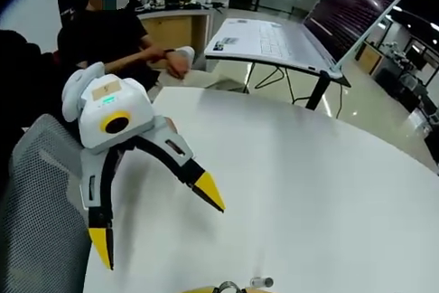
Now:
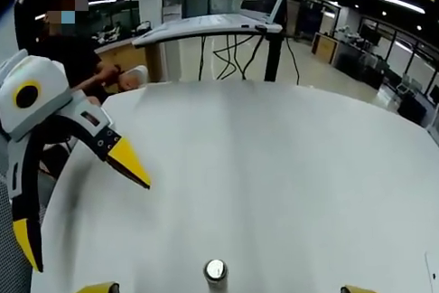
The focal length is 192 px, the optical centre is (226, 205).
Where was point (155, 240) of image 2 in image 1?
[208, 251]
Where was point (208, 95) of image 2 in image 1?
[261, 115]
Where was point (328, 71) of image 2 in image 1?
[367, 84]
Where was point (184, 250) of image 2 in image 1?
[229, 264]
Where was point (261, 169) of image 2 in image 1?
[294, 208]
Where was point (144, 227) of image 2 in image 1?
[199, 239]
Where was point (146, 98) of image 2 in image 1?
[204, 102]
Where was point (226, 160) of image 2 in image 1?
[269, 194]
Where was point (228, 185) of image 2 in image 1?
[267, 218]
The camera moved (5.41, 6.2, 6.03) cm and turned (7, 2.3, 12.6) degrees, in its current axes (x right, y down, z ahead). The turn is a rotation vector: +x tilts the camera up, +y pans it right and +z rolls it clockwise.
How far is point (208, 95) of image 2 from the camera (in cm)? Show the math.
Match in image 1: (261, 115)
Lens distortion: too large to triangulate
Depth ≈ 32.9 cm
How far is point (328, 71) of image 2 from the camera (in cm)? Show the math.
Match in image 1: (367, 84)
Lens distortion: too large to triangulate
Depth ≈ 273.1 cm
